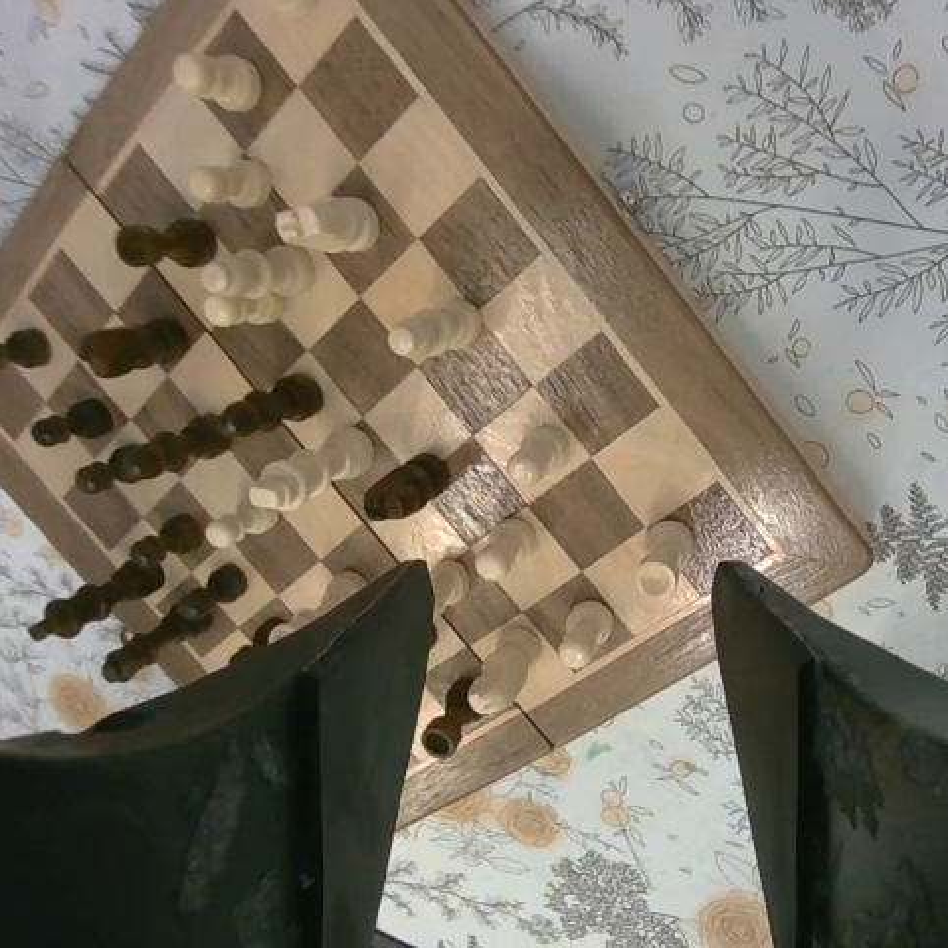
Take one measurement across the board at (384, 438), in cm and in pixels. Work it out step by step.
Physical span: about 28.6 cm
Edges: (106, 92), (608, 717)
Span in the image = sqrt((608 - 106)^2 + (717 - 92)^2) = 802 px
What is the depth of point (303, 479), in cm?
24.3
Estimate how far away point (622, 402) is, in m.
0.253
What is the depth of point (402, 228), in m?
0.254
